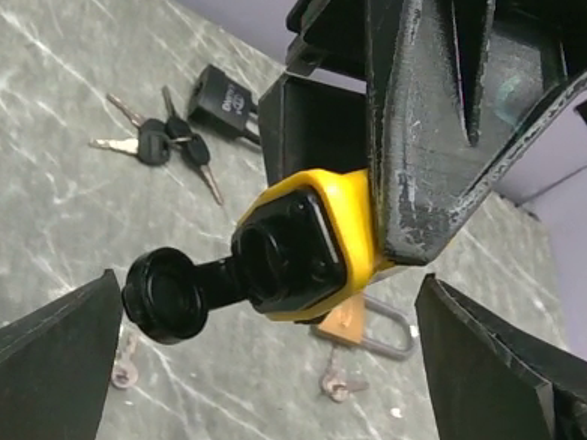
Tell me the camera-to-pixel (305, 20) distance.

17.8 centimeters from the camera.

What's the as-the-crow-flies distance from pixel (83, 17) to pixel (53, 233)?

Close to 20.6 centimeters.

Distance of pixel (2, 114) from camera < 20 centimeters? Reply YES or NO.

NO

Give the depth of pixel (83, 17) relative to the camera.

It's 49.4 centimeters away.

